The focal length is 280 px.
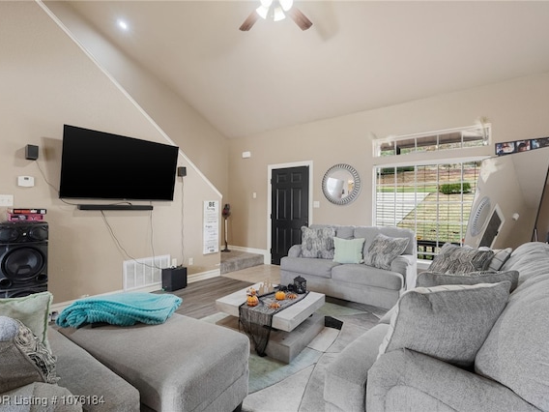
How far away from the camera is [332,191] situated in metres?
5.25

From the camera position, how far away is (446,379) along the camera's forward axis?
1010 mm

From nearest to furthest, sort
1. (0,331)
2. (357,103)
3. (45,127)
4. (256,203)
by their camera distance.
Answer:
1. (0,331)
2. (45,127)
3. (357,103)
4. (256,203)

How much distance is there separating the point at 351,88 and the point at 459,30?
1.52 meters

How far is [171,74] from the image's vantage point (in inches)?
200

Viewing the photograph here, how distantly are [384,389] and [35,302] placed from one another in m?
1.48

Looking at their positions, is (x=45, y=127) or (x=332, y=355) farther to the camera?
(x=45, y=127)

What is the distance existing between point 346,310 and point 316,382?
1476mm

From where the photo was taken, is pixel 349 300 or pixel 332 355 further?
pixel 349 300

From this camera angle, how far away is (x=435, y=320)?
1112 millimetres

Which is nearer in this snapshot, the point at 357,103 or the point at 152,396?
the point at 152,396

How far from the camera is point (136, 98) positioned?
16.0 feet

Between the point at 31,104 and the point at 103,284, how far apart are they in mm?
2213

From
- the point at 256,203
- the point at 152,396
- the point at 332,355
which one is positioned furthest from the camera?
the point at 256,203

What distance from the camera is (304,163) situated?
562 cm

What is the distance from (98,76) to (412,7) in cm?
383

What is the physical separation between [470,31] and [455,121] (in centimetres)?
123

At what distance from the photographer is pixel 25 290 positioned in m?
2.54

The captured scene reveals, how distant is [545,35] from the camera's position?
10.3 feet

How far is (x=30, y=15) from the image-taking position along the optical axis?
2891 mm

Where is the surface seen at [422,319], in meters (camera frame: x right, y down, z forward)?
(0.59, 0.45, 1.12)

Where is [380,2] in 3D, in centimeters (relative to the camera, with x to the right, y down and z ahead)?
(119, -230, 317)

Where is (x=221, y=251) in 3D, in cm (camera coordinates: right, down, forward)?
(-123, 107, 635)
